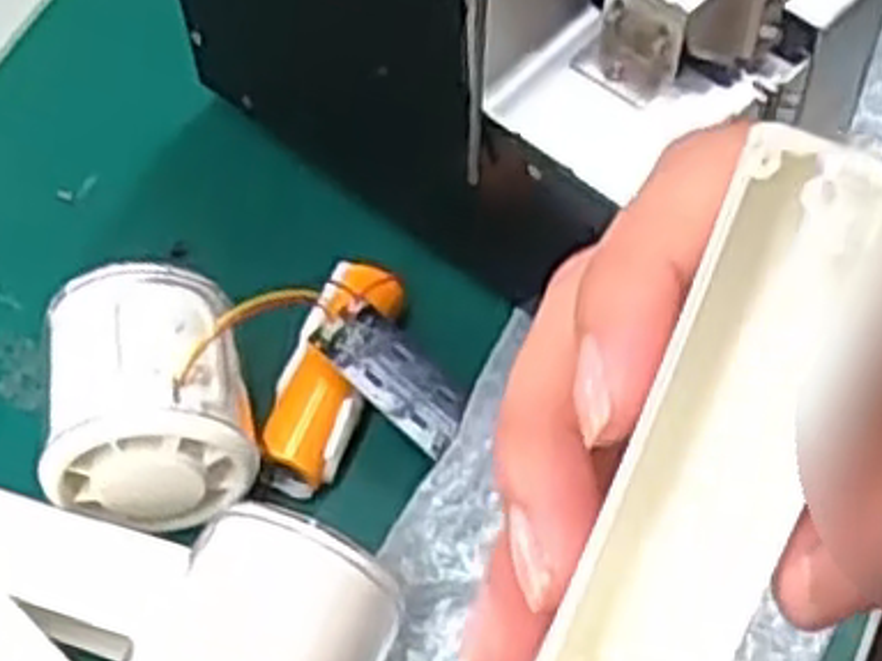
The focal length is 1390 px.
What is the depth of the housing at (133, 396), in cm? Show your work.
Edge pixels: (148, 262), (148, 532)
Actual span: about 7.8 cm
Span in the image = 532 - 262 = 270 px
Distance from the camera = focal length * actual span / span in the image = 1390 * 7.8 / 270 = 40.2 cm
